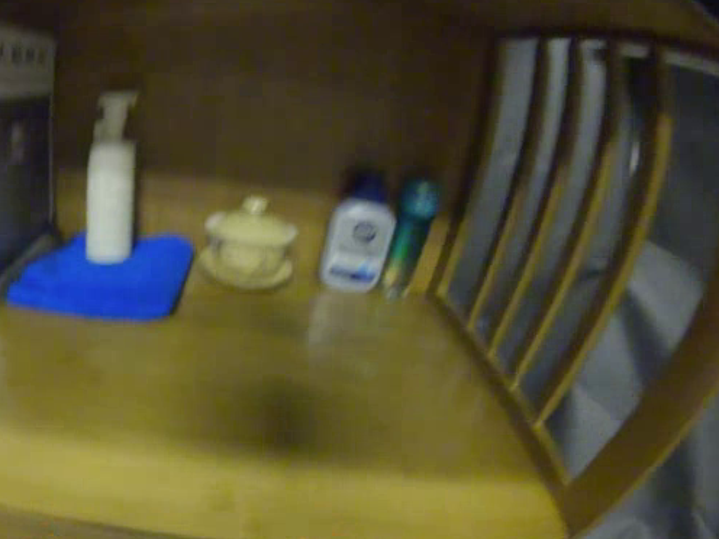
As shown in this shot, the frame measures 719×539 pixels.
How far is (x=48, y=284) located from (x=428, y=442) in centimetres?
30.8

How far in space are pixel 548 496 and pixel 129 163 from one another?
1.463ft

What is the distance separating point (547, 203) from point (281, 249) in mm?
239

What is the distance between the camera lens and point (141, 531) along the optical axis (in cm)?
15.6

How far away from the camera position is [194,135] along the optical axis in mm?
417

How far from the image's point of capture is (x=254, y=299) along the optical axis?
40.3cm

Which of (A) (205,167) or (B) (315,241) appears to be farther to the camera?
(B) (315,241)

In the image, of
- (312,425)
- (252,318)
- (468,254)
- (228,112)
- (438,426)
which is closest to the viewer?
(312,425)

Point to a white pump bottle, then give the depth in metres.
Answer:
(110,181), 0.370 metres

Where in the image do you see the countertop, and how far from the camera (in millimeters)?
(184, 407), 244 millimeters

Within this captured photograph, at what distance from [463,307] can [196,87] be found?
350 mm

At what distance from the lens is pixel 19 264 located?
32.4cm

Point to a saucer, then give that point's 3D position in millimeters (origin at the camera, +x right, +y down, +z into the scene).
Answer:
[239,281], at (-106, 12, 409)

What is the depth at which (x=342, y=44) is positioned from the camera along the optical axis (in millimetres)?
410

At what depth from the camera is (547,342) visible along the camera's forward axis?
33.7 centimetres

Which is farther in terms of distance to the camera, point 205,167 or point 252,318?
point 205,167

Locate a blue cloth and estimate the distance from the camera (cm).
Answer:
(105, 280), 33.5 cm

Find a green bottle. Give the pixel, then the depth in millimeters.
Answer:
[410,220], 479 millimeters

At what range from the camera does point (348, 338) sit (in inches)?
14.95

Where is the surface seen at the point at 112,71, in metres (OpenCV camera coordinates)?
(-0.204, -0.233, 0.366)

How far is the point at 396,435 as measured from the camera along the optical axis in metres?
0.276

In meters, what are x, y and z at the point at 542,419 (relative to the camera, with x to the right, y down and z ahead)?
(0.145, 0.111, 0.312)
